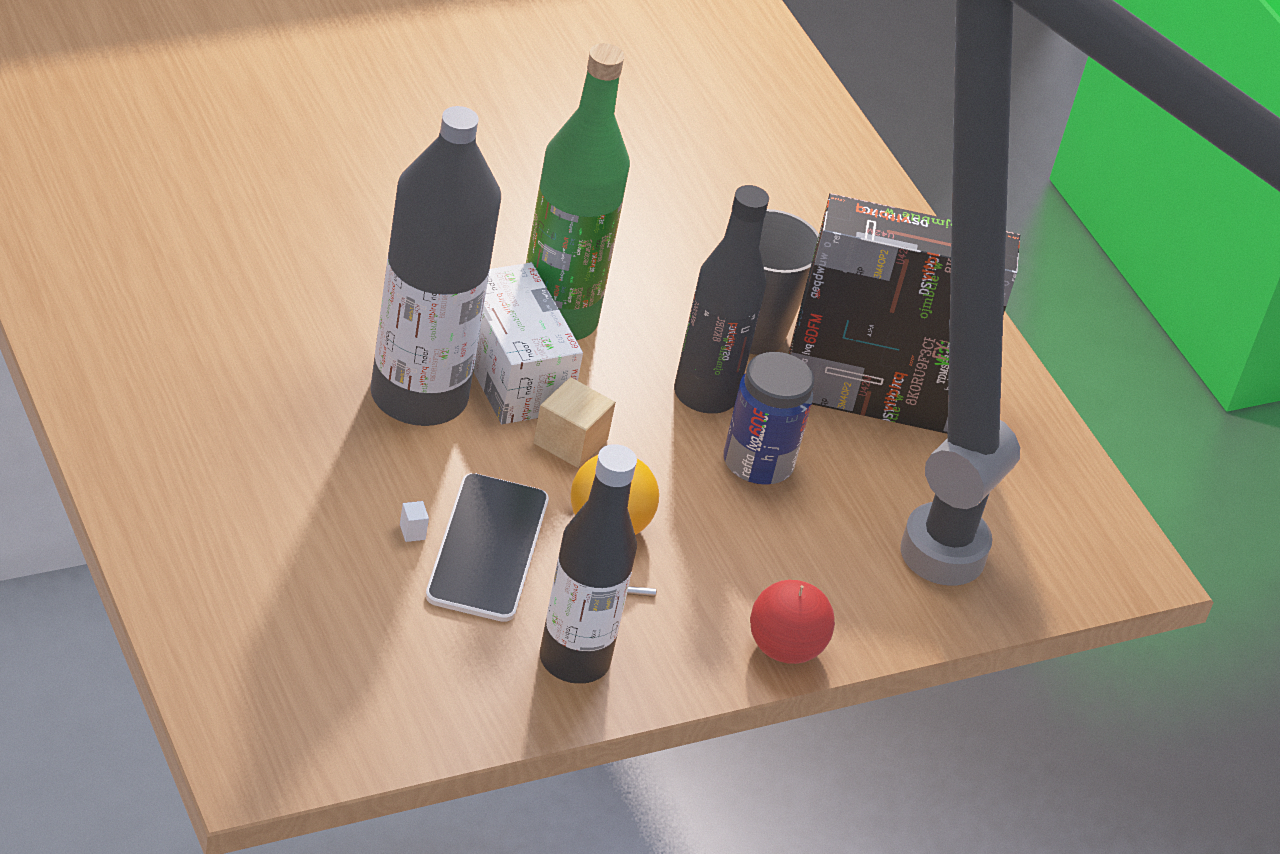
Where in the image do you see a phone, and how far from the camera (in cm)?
(487, 547), 261.8 cm

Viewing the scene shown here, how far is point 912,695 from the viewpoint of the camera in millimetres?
3823

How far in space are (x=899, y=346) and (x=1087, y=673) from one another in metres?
1.244

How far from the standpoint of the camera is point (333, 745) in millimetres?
2446

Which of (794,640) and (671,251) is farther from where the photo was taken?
(671,251)

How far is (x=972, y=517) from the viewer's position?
2645 mm

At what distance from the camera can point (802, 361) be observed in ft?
8.851

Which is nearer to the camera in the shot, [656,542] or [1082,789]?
[656,542]

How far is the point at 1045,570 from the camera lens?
271.5 cm

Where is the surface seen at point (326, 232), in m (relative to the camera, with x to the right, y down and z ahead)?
(-0.293, -0.182, 2.890)

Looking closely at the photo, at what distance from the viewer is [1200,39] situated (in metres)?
4.199

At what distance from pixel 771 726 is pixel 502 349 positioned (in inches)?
45.84

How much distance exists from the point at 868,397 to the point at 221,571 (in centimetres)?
62.3

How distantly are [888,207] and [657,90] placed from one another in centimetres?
47.6

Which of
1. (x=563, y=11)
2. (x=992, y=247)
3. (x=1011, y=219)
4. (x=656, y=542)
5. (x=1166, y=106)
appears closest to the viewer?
(x=1166, y=106)

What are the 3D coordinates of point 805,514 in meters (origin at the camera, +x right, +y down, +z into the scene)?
(0.145, 0.077, 2.719)

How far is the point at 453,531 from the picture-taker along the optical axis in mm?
2625

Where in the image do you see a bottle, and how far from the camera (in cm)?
[592, 575], 244.6 cm

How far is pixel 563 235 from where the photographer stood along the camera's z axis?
2747mm
